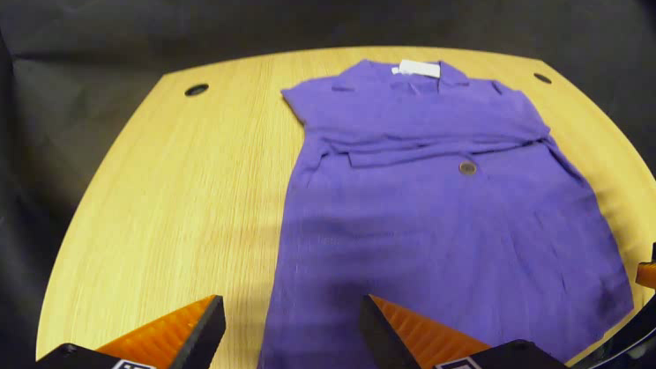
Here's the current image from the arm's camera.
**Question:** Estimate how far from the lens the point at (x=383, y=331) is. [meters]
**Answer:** 0.105 m.

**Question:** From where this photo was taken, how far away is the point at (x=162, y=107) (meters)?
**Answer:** 0.494 m.

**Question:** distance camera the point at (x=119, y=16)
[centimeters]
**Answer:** 41.4 cm.

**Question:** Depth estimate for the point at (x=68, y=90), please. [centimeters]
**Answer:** 52.8 cm.

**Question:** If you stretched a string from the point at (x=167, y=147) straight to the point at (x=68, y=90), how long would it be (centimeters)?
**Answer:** 58.5 cm.

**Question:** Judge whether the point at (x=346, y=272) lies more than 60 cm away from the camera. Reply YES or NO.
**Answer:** NO.

